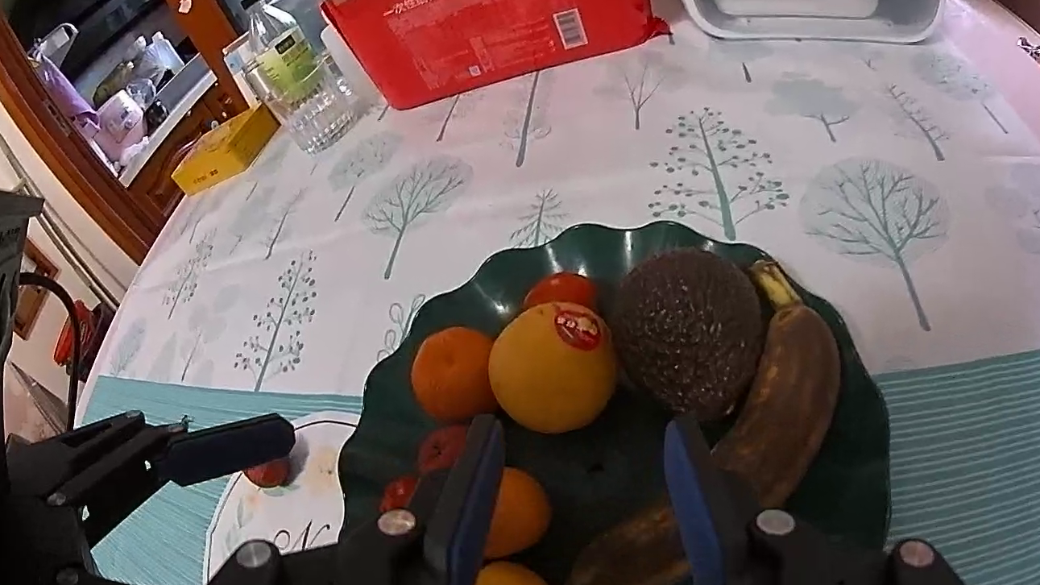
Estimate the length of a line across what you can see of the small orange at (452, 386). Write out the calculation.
Actual span ≈ 4.3 cm
Endpoints: (449, 327), (455, 421)
Span in pixels = √((455 - 449)² + (421 - 327)²) = 94 px
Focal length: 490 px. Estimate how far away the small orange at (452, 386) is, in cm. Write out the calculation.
Distance from the camera = focal length × actual span / span in pixels = 490 × 4.3 / 94 = 22.4 cm
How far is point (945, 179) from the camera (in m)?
0.245
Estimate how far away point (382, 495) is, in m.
0.204
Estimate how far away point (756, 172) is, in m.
0.288
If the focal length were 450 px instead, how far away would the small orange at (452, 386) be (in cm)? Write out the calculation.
Distance from the camera = focal length × actual span / span in pixels = 450 × 4.3 / 94 = 20.6 cm
